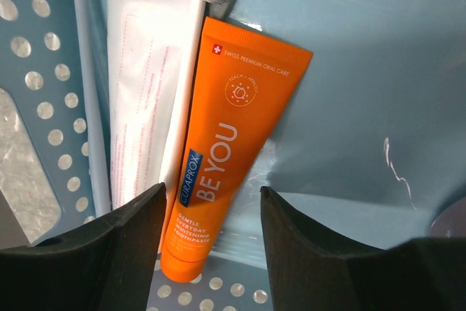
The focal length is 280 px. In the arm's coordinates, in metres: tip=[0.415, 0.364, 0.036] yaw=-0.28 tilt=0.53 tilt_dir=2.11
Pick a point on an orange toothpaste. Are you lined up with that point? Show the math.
Orange toothpaste: pixel (252, 67)
Where the gripper would land: (211, 189)
Error right in the image ≈ 0.017 m
Error up in the image ≈ 0.063 m
Image right, in the arm's axes = (cos(yaw), sin(yaw)) = (cos(-0.28), sin(-0.28)) = (0.961, -0.276)
Image up, in the arm's axes = (-sin(yaw), cos(yaw)) = (0.276, 0.961)
Move = error right × image right + error up × image up = 0.017 × (0.961, -0.276) + 0.063 × (0.276, 0.961) = (0.034, 0.056) m
New position = tip + move = (0.415, 0.364) + (0.034, 0.056) = (0.449, 0.420) m
Distance to move = √(0.034² + 0.056²) = 0.066 m
Lined up (within 0.02 m)? 0.066 ≥ 0.02, so no
